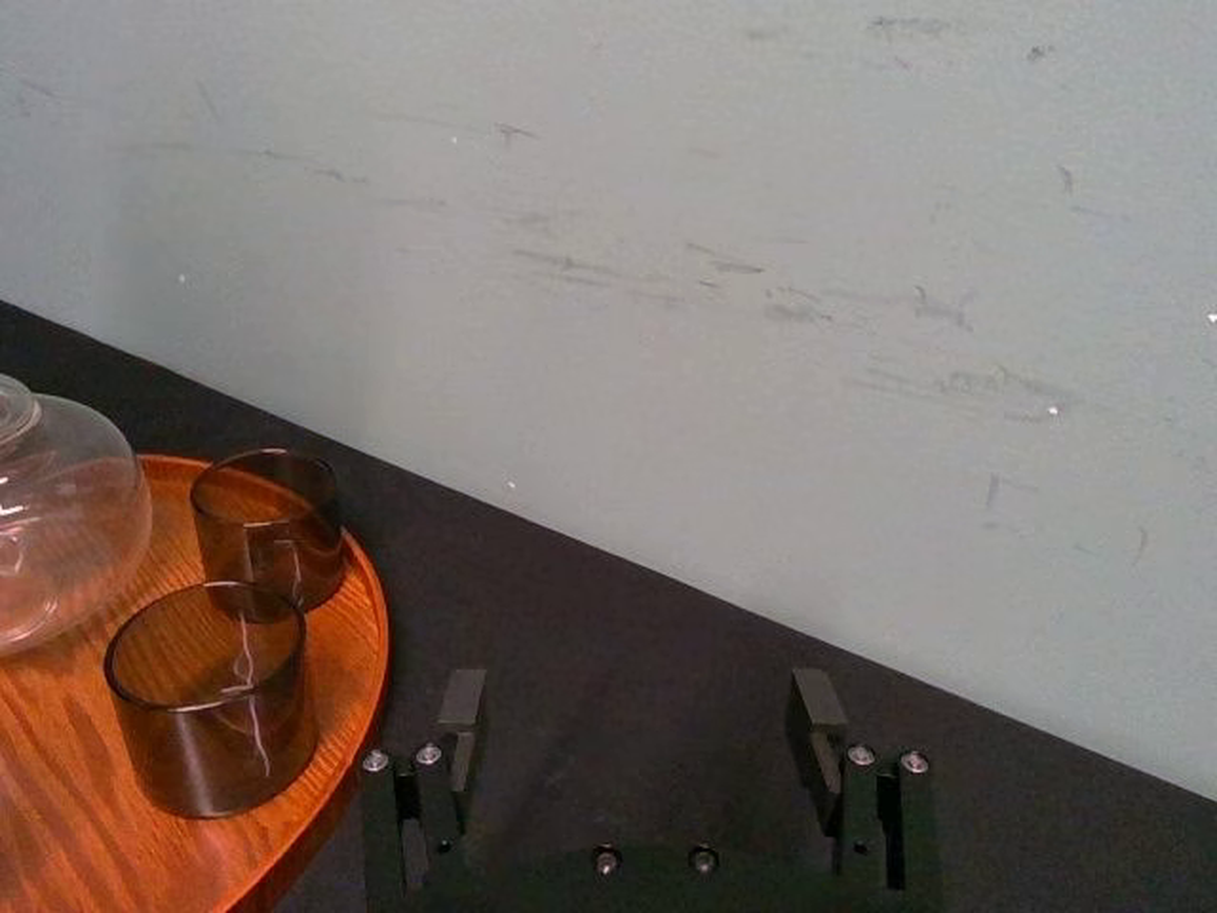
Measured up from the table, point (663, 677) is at 0 centimetres.
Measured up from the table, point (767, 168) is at 22 centimetres.
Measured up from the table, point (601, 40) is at 26 centimetres.
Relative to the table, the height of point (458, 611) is 0 centimetres.
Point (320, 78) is 23 centimetres above the table.
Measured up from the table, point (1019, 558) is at 8 centimetres.
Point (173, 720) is 6 centimetres above the table.
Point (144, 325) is 3 centimetres above the table.
